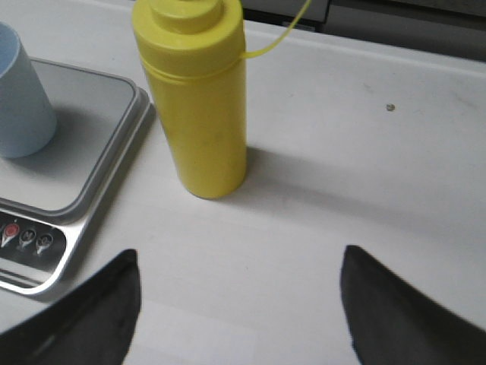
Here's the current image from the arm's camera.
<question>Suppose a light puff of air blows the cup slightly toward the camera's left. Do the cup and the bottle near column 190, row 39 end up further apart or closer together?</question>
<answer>further apart</answer>
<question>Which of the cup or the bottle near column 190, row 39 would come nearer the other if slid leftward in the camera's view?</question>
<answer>the bottle</answer>
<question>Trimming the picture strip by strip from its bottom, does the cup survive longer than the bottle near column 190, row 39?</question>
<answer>no</answer>
